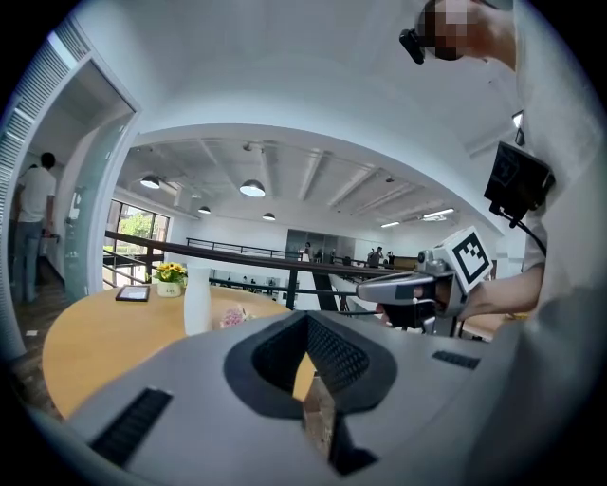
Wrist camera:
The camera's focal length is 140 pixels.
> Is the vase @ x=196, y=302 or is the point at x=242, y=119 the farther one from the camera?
The point at x=242, y=119.
